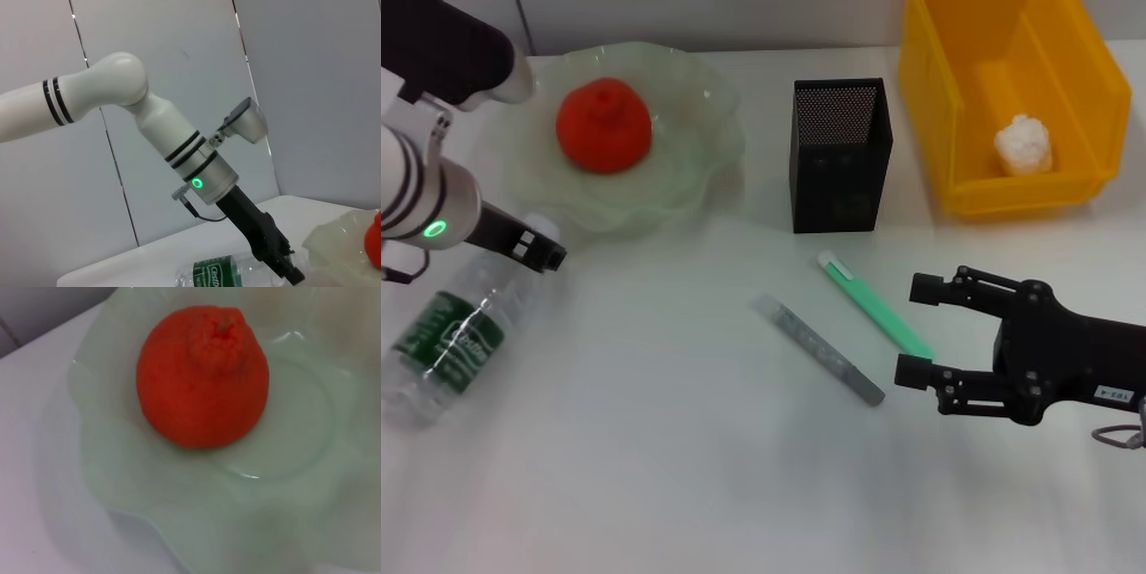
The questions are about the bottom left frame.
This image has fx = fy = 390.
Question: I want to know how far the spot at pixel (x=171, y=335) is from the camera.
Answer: About 21 cm from the camera.

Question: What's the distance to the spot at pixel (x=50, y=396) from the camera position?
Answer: I'd estimate 28 cm.

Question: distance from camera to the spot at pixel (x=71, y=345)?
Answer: The depth is 30 cm.

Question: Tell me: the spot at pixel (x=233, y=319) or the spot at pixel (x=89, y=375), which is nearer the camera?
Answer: The spot at pixel (x=233, y=319) is nearer the lens.

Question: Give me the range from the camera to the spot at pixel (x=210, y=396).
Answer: It's 21 cm away.

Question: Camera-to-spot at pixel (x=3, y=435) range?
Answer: Its depth is about 27 cm.

